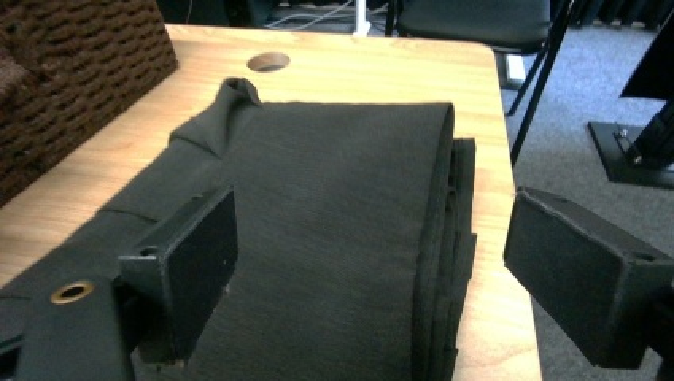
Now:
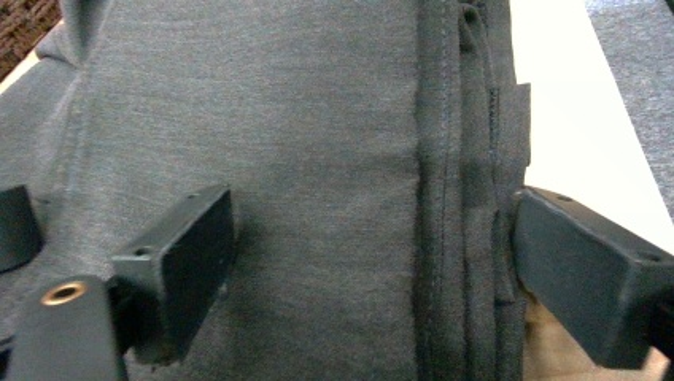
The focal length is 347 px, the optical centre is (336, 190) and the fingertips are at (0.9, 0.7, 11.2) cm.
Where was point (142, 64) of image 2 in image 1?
[264, 168]
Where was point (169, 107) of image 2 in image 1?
[279, 199]
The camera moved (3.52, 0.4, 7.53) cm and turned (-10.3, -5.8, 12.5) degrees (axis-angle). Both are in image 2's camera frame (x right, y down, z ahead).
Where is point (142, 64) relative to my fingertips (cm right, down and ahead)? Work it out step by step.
In image 1: (264, 168)
Lens distortion: small
Without the rotation = (264, 168) rotated by (10.3, 5.8, -12.5) degrees = (289, 118)
Disparity in x = 289 − 142 = 147 px
Pixels from centre = 289 − 336 = -47 px
Depth = (focal length × move right − pixels from centre × move ahead) / disparity = (347 × 3.52 − (-47) × 7.53) / 147 = (1221.44 − (-353.91)) / 147 = 1575.35 / 147 = 10.7 cm
Right of the camera = (x − centre x) × depth / focal length = (142 − 336) × 10.7 / 347 = -6.0 cm
Down from the camera = (y − centre y) × depth / focal length = (64 − 190) × 10.7 / 347 = -3.9 cm
Offset = (right, down, depth) − fingertips = (-6.0, -3.9, 10.7) − (0.9, 0.7, 11.2) = (-6.9, -4.6, -0.5) cm
Would the fingertips close on that exact spot? no
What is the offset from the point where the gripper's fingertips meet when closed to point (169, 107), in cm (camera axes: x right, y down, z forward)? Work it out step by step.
In image 1: (279, 199)
Lens distortion: small
Without the rotation = (279, 199) rotated by (10.3, 5.8, -12.5) degrees = (311, 145)
Disparity in x = 311 − 169 = 142 px
Pixels from centre = 311 − 336 = -25 px
Depth = (focal length × move right − pixels from centre × move ahead) / disparity = (347 × 3.52 − (-25) × 7.53) / 142 = (1221.44 − (-188.25)) / 142 = 1409.69 / 142 = 9.9 cm
Right of the camera = (x − centre x) × depth / focal length = (169 − 336) × 9.9 / 347 = -4.8 cm
Down from the camera = (y − centre y) × depth / focal length = (107 − 190) × 9.9 / 347 = -2.4 cm
Offset = (right, down, depth) − fingertips = (-4.8, -2.4, 9.9) − (0.9, 0.7, 11.2) = (-5.7, -3.1, -1.3) cm
Would the fingertips close on that exact spot? no
